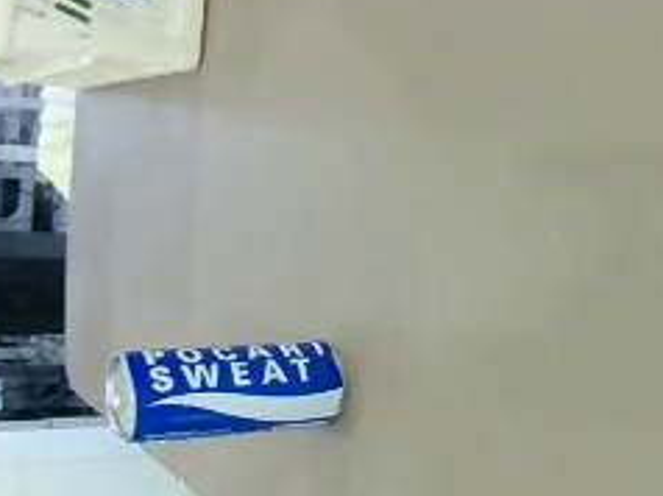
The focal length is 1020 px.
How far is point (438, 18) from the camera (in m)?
0.490
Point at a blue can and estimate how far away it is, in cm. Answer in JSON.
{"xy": [227, 391], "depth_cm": 50.6}
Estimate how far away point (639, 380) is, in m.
0.380
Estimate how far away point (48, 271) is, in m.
2.461
